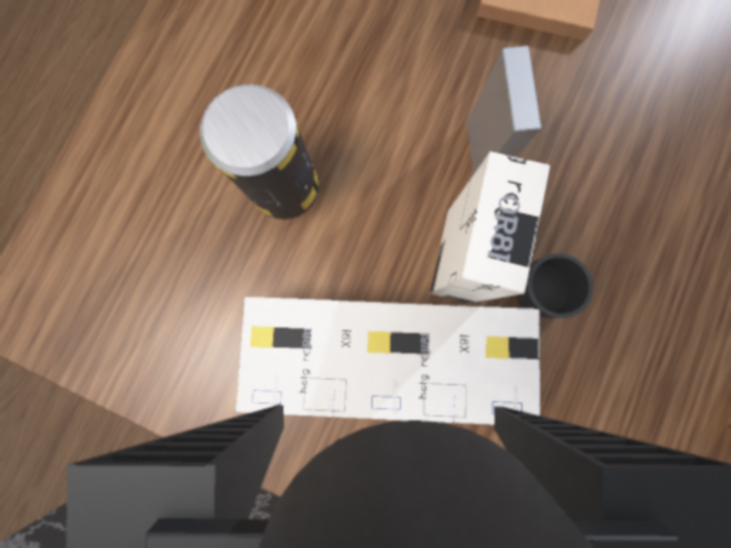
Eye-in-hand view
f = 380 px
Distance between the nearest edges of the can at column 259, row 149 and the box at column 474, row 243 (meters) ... 0.128
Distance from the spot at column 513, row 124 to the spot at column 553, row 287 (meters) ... 0.163
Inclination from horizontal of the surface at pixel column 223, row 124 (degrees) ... 0
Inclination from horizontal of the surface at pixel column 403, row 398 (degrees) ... 0
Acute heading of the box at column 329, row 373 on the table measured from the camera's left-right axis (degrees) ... 2
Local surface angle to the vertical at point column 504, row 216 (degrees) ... 90
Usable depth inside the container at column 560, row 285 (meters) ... 0.032
